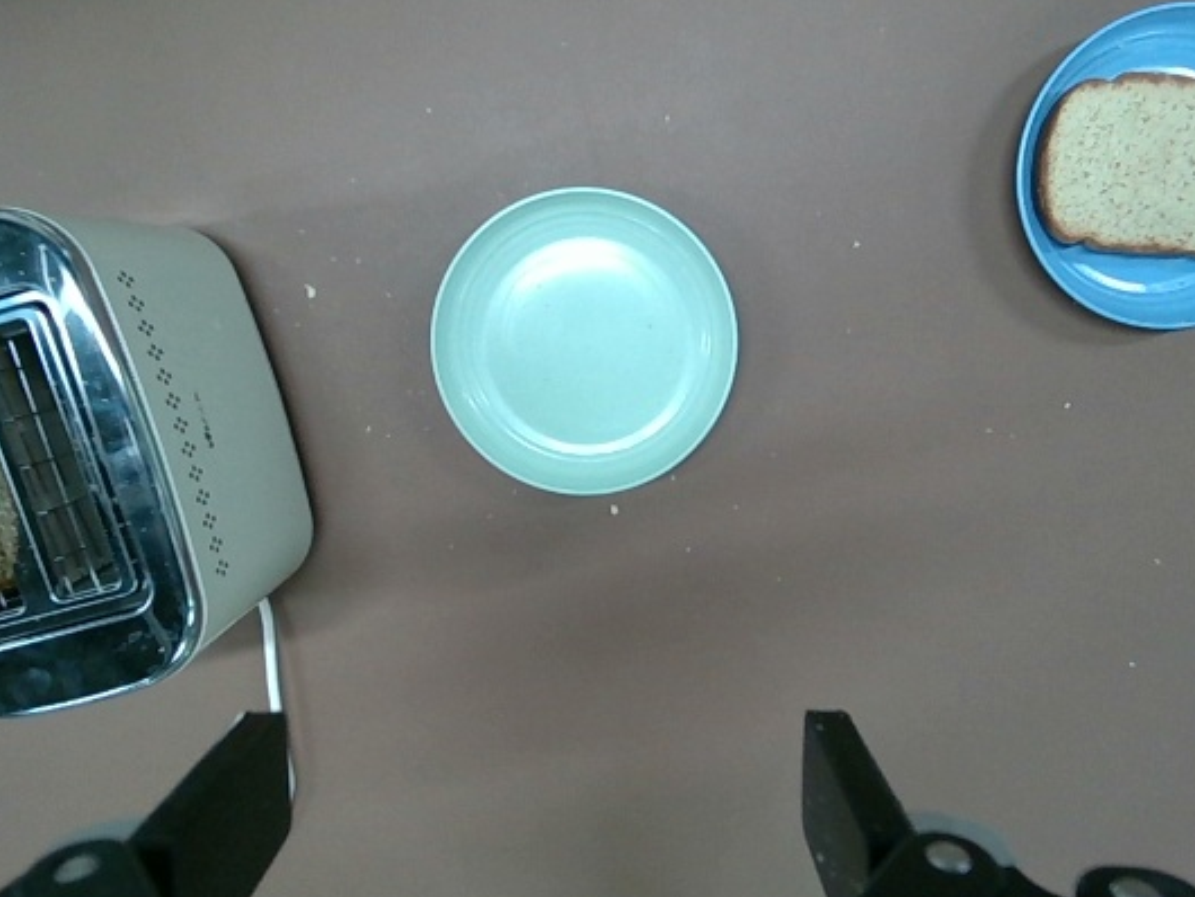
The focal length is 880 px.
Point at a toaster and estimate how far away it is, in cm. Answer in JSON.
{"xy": [93, 345], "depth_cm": 41.5}
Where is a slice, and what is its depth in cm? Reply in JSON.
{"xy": [1151, 158], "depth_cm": 53.7}
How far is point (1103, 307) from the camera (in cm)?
55.5
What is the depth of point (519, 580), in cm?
61.3
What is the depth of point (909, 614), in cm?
60.6
